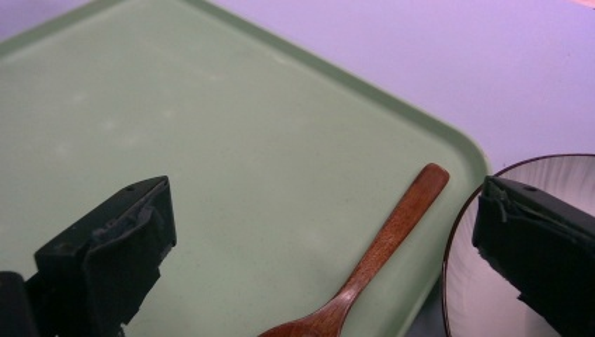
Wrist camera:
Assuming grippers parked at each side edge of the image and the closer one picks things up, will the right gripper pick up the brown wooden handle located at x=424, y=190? yes
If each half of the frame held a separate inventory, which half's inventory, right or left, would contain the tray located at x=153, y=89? left
